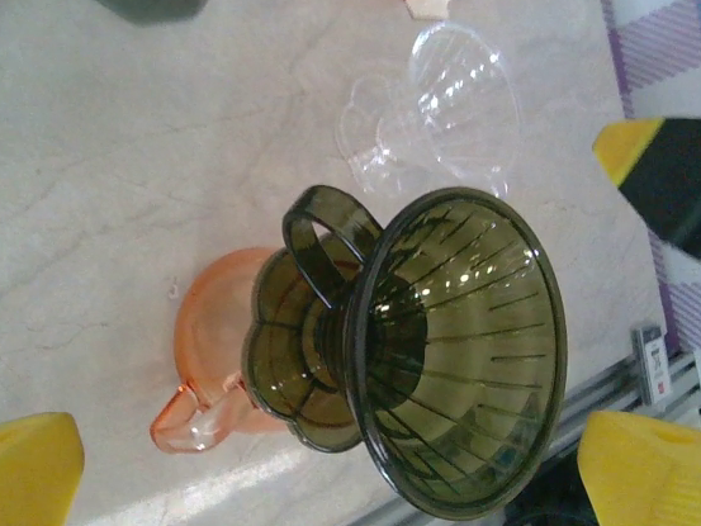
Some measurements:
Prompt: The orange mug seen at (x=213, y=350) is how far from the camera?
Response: 27.4 centimetres.

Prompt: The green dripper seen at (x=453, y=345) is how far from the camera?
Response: 21.3 centimetres.

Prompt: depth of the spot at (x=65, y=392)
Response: 23.1 centimetres.

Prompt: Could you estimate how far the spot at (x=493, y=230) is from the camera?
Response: 18.7 centimetres.

